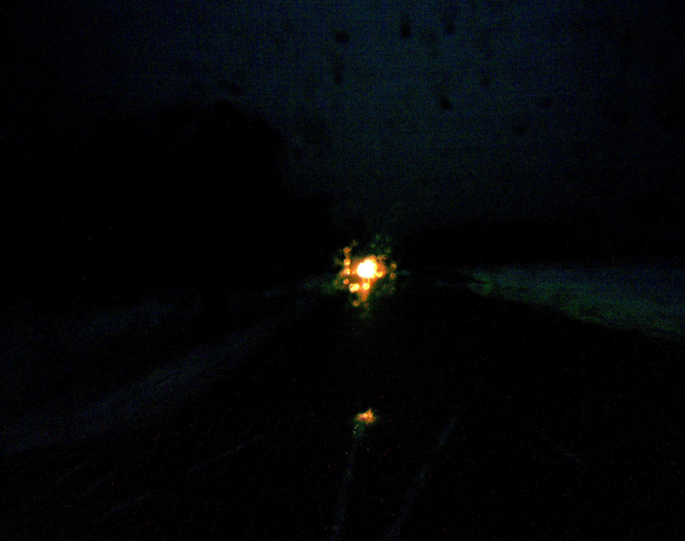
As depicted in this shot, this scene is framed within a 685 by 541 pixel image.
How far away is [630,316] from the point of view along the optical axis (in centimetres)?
849

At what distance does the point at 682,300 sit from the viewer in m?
8.98

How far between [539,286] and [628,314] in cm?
817

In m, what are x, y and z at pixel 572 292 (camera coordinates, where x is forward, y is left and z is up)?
(13.19, -11.50, -1.11)

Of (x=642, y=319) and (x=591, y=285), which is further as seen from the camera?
(x=591, y=285)

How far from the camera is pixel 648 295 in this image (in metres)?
10.4

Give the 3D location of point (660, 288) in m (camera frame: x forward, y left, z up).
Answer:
(11.18, -13.82, -0.78)

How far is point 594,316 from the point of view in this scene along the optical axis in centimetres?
944

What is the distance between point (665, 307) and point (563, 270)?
18.6 m

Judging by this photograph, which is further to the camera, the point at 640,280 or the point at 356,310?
the point at 640,280

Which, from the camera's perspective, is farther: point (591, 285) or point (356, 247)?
point (356, 247)

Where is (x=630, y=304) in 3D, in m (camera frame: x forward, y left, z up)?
(9.73, -10.78, -1.27)

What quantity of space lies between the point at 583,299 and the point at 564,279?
7512 mm

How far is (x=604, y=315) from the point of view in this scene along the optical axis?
30.0 ft

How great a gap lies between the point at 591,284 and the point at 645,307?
243 inches

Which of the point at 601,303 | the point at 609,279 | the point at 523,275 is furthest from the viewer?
the point at 523,275

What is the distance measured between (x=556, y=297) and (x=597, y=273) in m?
10.9

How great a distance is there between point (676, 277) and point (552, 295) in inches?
317

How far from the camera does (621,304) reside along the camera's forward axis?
10029 mm

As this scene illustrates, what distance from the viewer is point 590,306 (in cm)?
1024

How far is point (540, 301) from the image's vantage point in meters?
12.9

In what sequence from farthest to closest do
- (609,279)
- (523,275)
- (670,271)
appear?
1. (523,275)
2. (670,271)
3. (609,279)

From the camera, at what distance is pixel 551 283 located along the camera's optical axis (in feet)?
53.6
